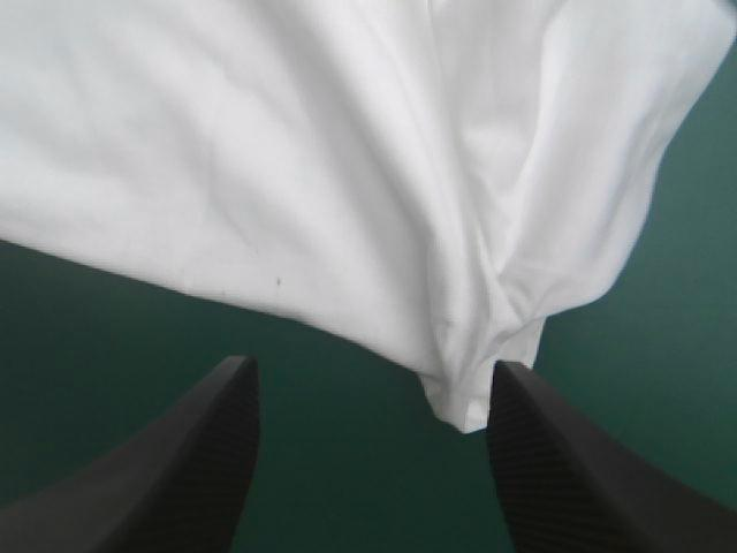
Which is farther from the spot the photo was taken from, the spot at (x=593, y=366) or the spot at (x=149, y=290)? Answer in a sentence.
Of the pair the spot at (x=593, y=366) and the spot at (x=149, y=290), the one farther out is the spot at (x=149, y=290).

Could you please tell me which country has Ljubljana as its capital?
Ljubljana is the capital of Slovenia.

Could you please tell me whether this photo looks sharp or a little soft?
The photo looks a little soft and blurry.

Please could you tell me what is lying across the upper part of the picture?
A crumpled white cloth

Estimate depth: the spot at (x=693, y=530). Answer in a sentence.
As far as I can tell, the spot at (x=693, y=530) is 6.4 centimetres from the camera.

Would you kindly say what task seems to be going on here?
The gripper seems to be handling a piece of fabric, perhaps to fold or straighten it.

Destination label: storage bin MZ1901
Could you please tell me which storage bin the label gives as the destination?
The label gives storage bin MZ1901 as the destination.

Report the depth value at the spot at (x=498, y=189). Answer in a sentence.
The spot at (x=498, y=189) lies at roughly 18.1 centimetres from the camera.

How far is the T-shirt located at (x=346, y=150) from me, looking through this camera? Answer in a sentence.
In camera coordinates, the T-shirt located at (x=346, y=150) has a depth of 21.5 centimetres.

